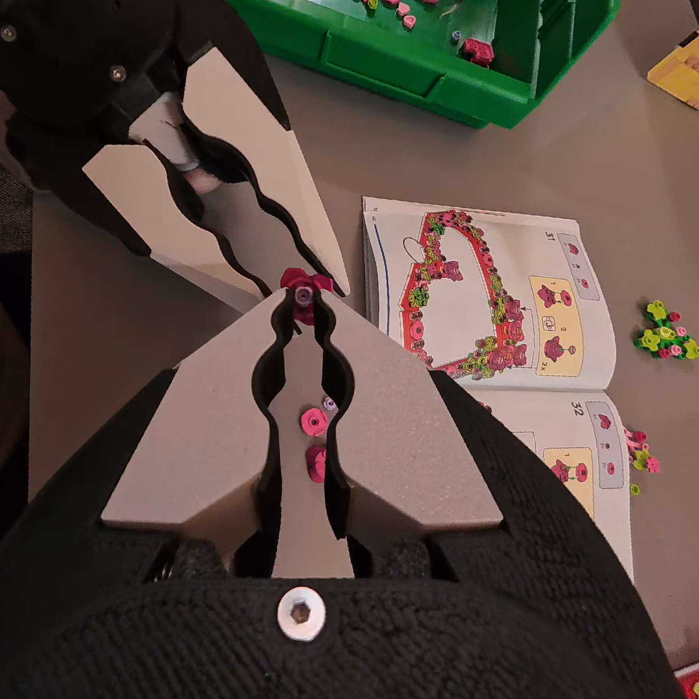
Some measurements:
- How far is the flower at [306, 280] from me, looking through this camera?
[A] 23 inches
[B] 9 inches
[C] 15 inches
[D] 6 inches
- D
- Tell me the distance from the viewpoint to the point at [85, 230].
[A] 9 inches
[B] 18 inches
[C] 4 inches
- A
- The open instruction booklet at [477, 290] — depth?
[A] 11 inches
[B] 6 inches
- A
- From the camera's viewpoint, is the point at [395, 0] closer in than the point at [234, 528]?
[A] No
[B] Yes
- A
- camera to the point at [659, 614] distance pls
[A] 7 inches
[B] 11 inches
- B
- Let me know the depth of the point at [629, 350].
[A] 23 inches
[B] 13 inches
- B
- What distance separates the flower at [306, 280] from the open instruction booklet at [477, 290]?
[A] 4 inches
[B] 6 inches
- B
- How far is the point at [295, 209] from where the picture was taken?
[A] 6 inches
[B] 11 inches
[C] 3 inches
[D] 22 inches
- A
